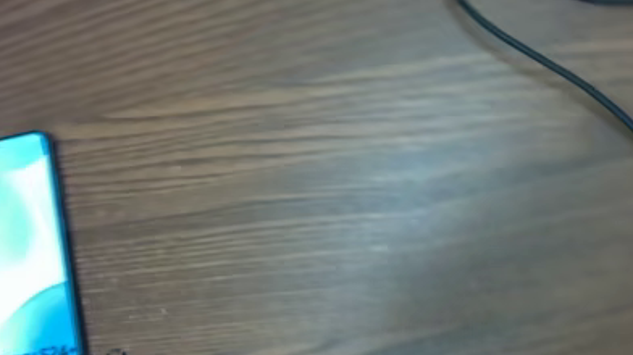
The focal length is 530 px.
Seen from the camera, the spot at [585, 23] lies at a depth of three hundred five millimetres.
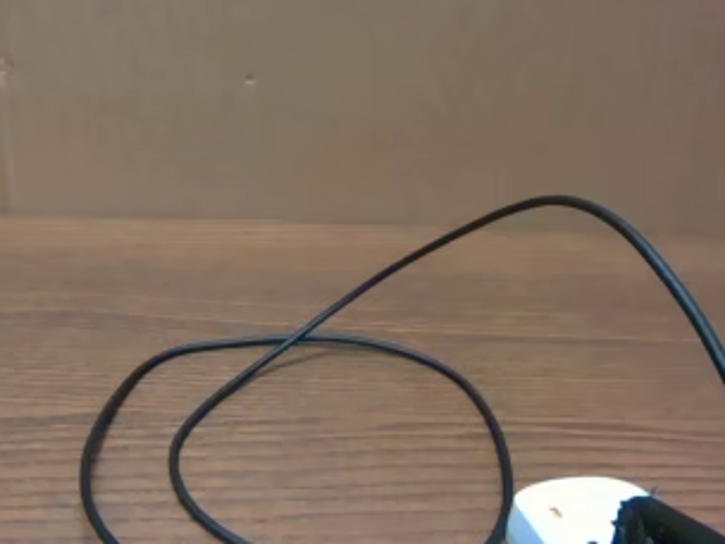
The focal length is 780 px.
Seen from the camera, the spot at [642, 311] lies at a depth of five hundred sixty-one millimetres.
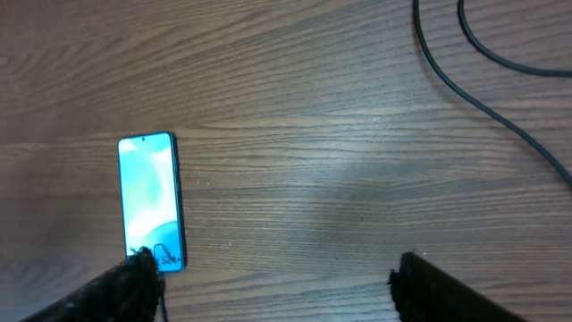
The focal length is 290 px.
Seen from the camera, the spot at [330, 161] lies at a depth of two hundred ninety-four millimetres.
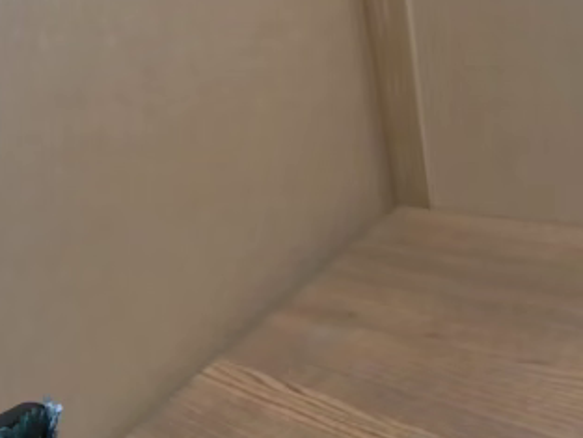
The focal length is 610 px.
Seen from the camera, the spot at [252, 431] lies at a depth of five hundred fifty-eight millimetres.
